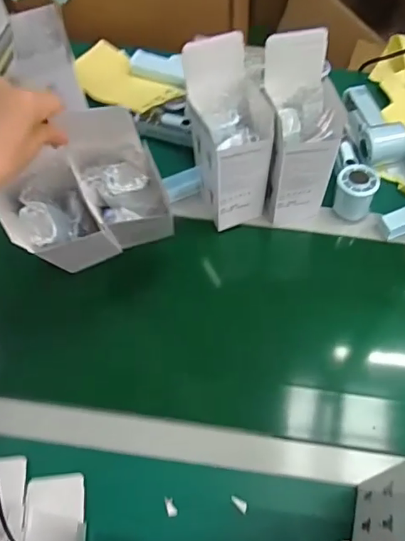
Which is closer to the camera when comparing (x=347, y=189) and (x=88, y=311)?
(x=347, y=189)

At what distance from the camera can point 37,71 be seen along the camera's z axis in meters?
0.63

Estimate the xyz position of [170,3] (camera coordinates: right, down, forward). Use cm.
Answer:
(-4.9, -43.1, 85.9)

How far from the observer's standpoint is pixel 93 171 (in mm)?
497

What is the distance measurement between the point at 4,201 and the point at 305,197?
1.270ft

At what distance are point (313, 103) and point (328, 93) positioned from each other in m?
0.02

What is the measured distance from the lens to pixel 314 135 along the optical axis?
0.59m

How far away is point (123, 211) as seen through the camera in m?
0.54

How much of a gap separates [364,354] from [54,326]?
755 millimetres

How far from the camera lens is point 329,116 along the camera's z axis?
581 millimetres

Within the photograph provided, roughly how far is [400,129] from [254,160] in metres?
0.25

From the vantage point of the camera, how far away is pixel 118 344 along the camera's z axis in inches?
30.59

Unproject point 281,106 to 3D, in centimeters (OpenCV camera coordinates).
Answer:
(9.5, -18.9, 59.3)

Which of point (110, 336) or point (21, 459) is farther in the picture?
point (110, 336)

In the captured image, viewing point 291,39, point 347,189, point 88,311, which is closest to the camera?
point 291,39

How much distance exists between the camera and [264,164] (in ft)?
2.14

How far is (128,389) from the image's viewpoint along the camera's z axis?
78.3cm

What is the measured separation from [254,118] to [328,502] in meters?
0.47

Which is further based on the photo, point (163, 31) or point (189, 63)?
point (163, 31)

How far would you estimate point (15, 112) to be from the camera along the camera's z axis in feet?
1.28

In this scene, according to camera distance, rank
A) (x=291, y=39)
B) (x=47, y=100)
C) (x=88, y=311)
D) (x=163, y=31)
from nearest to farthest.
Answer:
(x=47, y=100)
(x=291, y=39)
(x=88, y=311)
(x=163, y=31)

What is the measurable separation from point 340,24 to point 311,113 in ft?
3.10

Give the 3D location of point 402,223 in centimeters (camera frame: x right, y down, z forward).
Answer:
(28.4, -6.4, 68.8)
